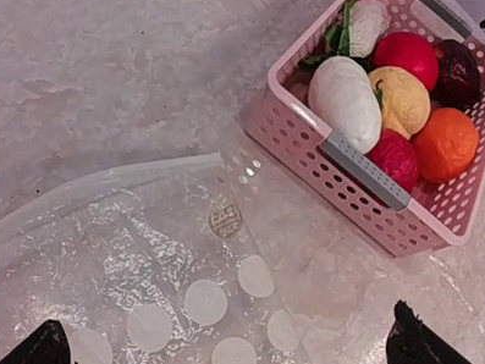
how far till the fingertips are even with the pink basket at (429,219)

about 17.9 centimeters

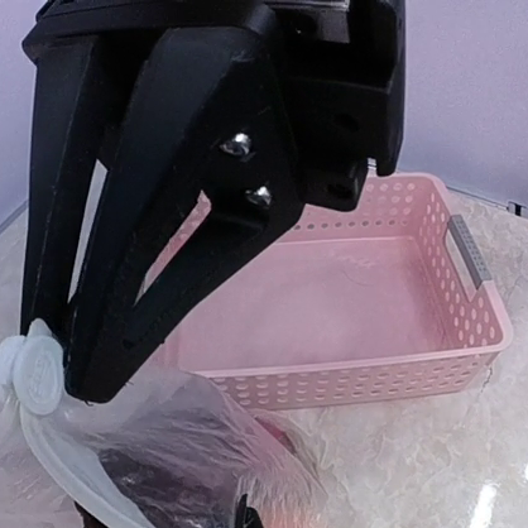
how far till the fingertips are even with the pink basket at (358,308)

about 30.7 centimeters

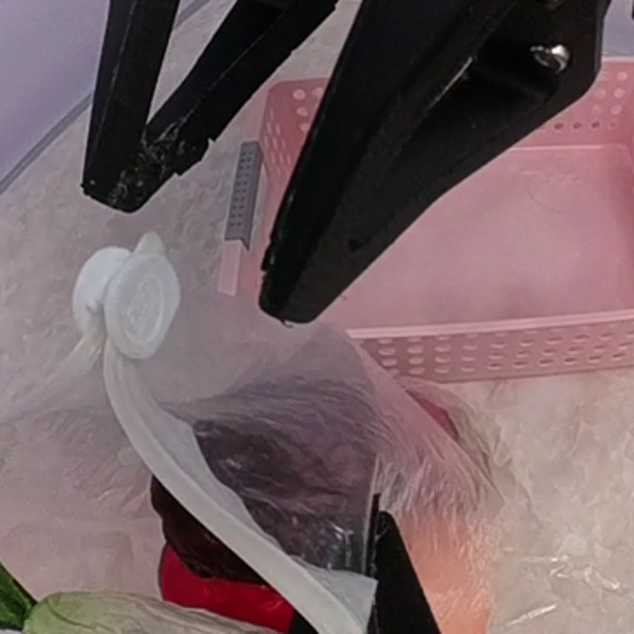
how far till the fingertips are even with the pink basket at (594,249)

about 29.4 centimeters

